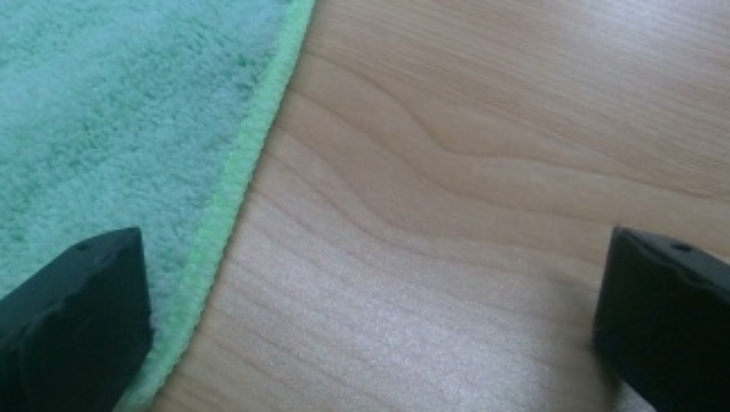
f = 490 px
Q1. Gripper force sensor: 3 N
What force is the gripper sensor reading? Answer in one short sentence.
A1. The gripper force sensor reads 3 N.

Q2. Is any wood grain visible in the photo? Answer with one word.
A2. Yes

Q3. How far off is the cloth located at column 43, row 97 from whoever took this picture? Tell me briefly.
A3. Approximately 0.108 meters.

Q4. What's the length of the vector from the surface at column 618, row 66 to the surface at column 701, row 226? Tell me briefly.
A4. Close to 0.048 meters.

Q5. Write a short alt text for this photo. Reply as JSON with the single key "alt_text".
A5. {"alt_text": "A green cloth lying on a wood-grain surface, with two dark gripper fingers at the lower corners"}

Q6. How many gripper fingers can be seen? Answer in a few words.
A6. Two gripper fingers

Q7. What's the as-the-crow-flies distance from the cloth located at column 43, row 97 to the surface at column 487, row 19? Tell me briefly.
A7. 0.119 meters or so.

Q8. How far is the surface at column 68, row 300 from me, looking through this camera? Tell me briefly.
A8. The surface at column 68, row 300 sits about 0.061 meters away.

